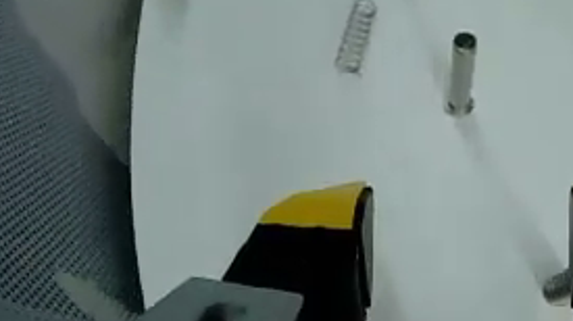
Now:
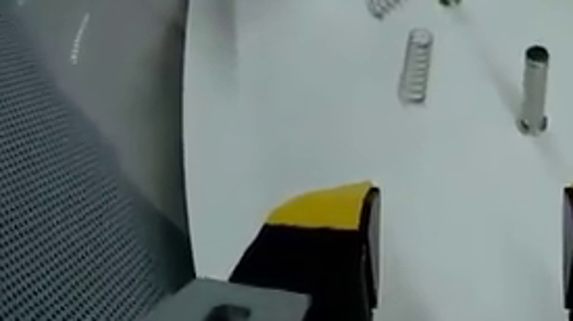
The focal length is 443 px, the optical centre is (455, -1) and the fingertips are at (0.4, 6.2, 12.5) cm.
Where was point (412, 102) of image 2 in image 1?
[347, 71]
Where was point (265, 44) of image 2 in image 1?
out of view
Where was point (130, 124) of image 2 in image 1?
[86, 59]
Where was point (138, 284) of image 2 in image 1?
[83, 214]
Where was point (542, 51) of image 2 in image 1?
[471, 38]
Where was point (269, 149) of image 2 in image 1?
[211, 101]
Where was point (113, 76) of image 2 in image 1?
[75, 13]
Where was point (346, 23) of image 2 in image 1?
out of view
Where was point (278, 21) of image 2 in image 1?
out of view
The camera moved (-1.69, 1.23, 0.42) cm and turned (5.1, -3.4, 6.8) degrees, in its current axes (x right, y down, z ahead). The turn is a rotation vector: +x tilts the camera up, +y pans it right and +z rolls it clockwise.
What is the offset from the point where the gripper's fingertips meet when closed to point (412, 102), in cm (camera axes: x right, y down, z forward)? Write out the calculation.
Match in image 1: (347, 71)
Lens distortion: small
With the camera's turn undone = (347, 71) rotated by (-5.1, 3.4, -6.8) degrees = (384, 122)
Disparity in x = 384 - 412 = -28 px
Pixels from centre = 384 - 455 = -71 px
Depth = (focal length · move right - pixels from centre · move ahead) / disparity = (443 · (-1.69) - (-71) · 0.42) / (-28) = (-748.67 - (-29.82)) / (-28) = -718.85 / (-28) = 25.7 cm
Right of the camera ≈ -2.6 cm
Down from the camera ≈ 6.1 cm
From the fingertips = (right, down, depth) - fingertips = (-2.6, 6.1, 25.7) - (0.4, 6.2, 12.5) = (-3.0, -0.1, 13.2) cm
Between the fingers? no
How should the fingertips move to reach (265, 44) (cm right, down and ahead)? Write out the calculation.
Match in image 1: out of view, so can't triangulate
Estimated depth ≈ 30.0 cm
Right of the camera ≈ -13.8 cm
Down from the camera ≈ 3.3 cm
From the fingertips = (right, down, depth) - fingertips = (-13.8, 3.3, 30.0) - (0.4, 6.2, 12.5) = (-14.2, -2.9, 17.5) cm
Between the fingers? no
